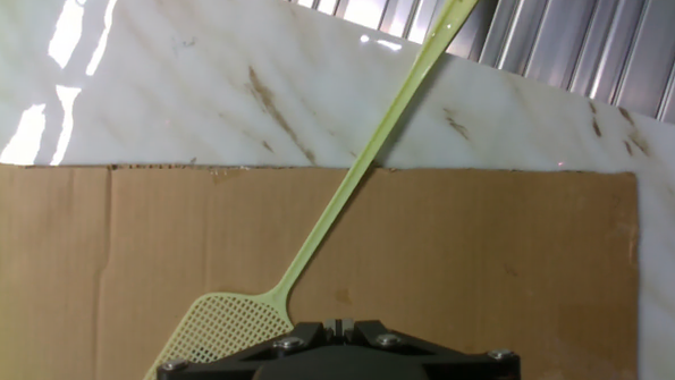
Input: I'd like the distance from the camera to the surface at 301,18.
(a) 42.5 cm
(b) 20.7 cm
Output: (a)
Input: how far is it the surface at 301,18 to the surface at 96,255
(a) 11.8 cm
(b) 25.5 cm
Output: (b)
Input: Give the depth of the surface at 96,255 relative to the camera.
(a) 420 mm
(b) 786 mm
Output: (a)
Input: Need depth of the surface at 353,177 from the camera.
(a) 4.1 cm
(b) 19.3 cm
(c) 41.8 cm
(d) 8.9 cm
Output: (c)
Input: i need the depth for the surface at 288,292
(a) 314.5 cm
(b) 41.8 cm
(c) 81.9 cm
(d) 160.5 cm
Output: (b)
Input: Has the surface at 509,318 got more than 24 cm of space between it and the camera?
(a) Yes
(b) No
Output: (a)
